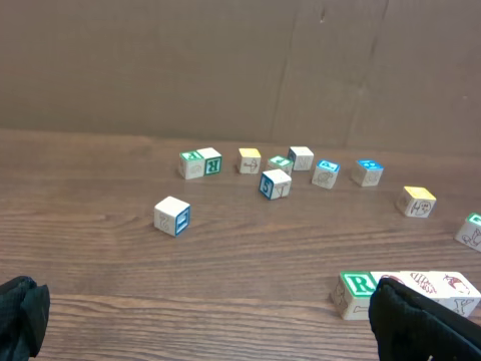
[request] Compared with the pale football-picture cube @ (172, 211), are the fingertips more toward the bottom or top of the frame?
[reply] bottom
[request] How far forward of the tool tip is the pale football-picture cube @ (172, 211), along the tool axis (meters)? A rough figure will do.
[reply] 0.24 meters
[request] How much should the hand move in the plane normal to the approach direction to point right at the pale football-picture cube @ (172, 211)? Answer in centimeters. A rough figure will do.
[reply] 3 centimeters left and 12 centimeters down
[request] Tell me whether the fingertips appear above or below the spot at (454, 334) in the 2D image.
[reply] above
